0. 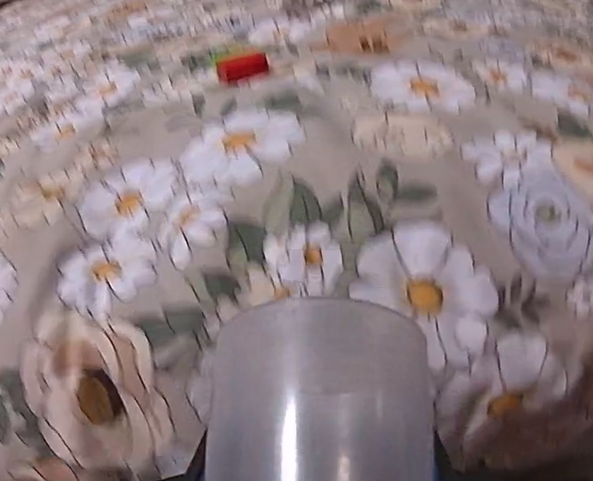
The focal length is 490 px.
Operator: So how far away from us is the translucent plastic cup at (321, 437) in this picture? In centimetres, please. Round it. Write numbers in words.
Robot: Eight centimetres.
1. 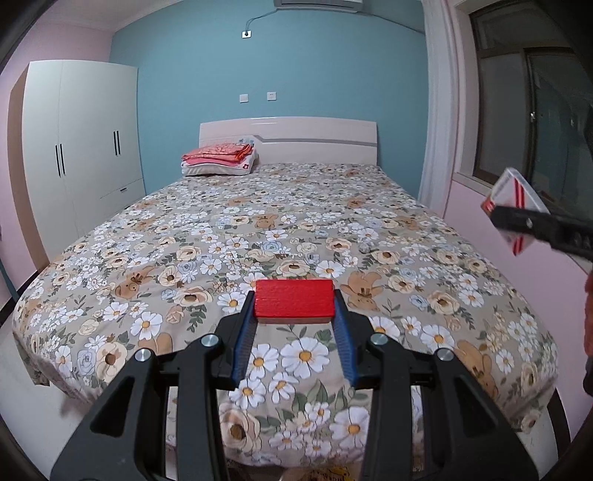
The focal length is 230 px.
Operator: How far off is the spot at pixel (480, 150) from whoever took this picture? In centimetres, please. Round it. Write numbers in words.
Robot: One hundred thirty-three centimetres.
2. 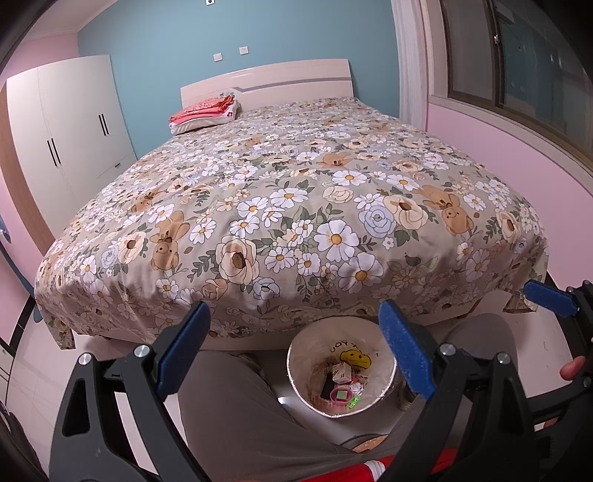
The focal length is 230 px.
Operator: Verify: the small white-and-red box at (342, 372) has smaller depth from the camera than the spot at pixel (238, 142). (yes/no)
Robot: Yes.
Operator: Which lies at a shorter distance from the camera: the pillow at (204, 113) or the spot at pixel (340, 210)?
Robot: The spot at pixel (340, 210).
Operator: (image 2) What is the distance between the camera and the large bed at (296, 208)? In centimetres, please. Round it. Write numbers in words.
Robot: Forty-three centimetres.
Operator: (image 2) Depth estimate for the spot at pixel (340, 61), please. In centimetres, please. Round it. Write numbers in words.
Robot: One hundred sixty-eight centimetres.
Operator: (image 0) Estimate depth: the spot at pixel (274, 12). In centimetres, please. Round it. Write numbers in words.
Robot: Fifty-seven centimetres.
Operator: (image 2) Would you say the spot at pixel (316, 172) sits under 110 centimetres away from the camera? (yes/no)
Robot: Yes.
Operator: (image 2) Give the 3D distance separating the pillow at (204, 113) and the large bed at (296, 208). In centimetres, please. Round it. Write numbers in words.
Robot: One hundred seventy-three centimetres.
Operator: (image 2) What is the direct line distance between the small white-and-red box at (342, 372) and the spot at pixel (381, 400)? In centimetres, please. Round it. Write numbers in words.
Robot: Twenty-six centimetres.
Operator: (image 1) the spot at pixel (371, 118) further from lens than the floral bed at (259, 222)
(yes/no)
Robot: Yes.
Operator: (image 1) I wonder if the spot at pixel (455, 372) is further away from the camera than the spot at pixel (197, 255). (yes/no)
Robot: No.
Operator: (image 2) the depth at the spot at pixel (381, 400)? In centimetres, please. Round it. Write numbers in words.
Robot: Thirty-five centimetres.
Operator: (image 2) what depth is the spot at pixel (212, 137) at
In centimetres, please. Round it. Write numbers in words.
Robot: One hundred twenty-five centimetres.
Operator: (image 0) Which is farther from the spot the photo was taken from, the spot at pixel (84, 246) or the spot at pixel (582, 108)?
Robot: The spot at pixel (582, 108).
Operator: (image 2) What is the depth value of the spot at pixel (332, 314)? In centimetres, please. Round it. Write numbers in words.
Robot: Forty-eight centimetres.
